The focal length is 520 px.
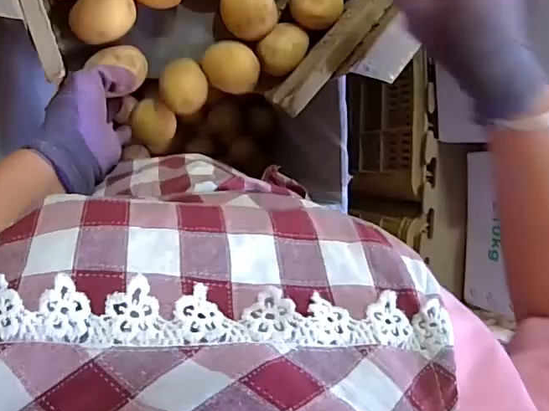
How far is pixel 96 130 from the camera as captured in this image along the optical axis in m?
0.383

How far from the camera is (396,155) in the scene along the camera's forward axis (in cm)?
89.2

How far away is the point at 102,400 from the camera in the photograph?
0.172 meters

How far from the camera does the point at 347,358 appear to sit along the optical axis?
20.9 cm

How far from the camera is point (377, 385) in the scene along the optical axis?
20.3 centimetres

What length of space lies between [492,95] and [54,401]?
11.27 inches

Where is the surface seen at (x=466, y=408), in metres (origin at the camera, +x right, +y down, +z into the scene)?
(0.093, 0.096, 0.221)

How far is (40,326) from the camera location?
0.594ft

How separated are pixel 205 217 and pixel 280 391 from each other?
0.330 ft

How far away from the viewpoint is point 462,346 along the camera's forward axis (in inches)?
9.89

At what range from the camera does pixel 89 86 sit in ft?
1.234

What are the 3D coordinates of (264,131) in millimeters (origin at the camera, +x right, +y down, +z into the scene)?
(-16, -123, 861)

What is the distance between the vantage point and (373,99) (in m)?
0.949

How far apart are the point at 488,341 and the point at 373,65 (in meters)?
0.259

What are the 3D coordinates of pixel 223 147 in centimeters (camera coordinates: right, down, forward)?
(-8.4, -9.5, 84.4)
